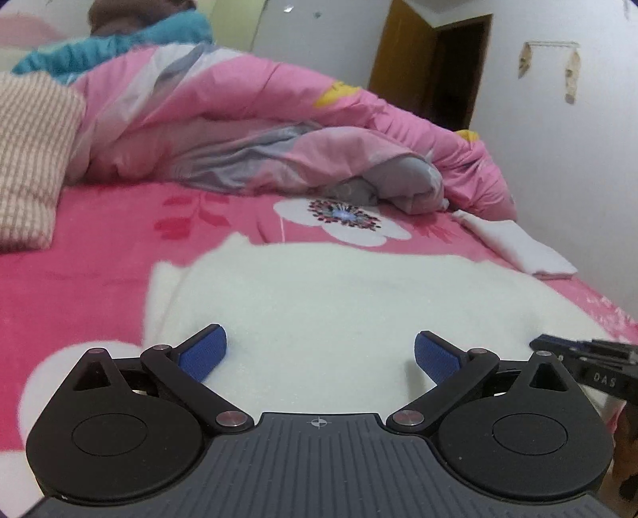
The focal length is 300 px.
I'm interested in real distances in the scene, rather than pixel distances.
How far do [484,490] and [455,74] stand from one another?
290.0 centimetres

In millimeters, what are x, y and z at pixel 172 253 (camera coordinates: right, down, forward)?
(-148, -10, 276)

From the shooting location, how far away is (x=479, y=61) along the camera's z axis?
171.4 cm

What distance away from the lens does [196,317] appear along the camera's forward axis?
0.155m

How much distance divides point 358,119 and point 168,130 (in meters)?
0.398

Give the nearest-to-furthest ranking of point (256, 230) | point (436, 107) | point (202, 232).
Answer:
point (202, 232) < point (256, 230) < point (436, 107)

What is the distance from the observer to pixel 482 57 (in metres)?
1.672

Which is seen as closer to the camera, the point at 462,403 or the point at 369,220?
the point at 462,403

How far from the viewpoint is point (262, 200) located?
518mm

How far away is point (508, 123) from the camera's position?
154.3 cm

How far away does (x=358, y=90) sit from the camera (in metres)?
0.630

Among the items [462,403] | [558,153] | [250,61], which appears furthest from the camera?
[558,153]

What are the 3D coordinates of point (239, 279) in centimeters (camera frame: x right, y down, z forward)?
(-5.5, 1.1, 20.0)

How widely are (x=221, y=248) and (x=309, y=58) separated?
257.6 centimetres

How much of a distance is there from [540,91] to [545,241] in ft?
3.134

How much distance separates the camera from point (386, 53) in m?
1.973

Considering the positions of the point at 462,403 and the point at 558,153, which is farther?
the point at 558,153

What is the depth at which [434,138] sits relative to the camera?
72.3 centimetres

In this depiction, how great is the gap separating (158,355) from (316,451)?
0.217ft

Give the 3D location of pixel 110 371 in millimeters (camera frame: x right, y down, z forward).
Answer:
(-63, 33, 69)

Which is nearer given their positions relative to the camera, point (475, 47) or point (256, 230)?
point (256, 230)

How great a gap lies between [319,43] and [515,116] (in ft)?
5.646

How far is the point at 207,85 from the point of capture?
0.407 metres
